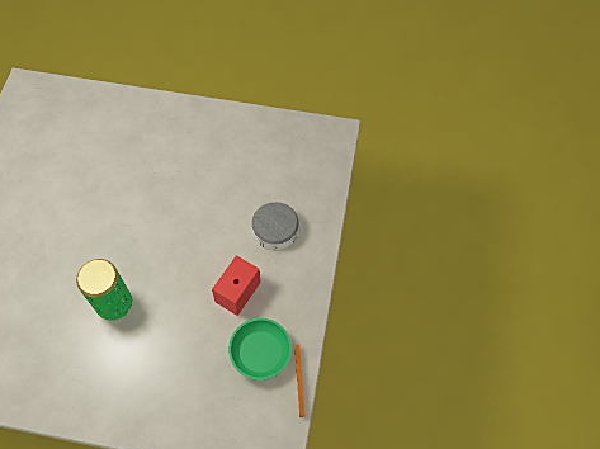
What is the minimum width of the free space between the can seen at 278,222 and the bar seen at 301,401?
18.0 centimeters.
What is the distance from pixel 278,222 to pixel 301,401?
31.5 centimeters.
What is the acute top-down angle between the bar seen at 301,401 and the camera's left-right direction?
86 degrees.
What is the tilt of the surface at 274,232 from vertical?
90 degrees.
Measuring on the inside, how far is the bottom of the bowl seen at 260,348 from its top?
2.0 centimeters.
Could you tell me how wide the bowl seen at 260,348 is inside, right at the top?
9.6 centimeters.
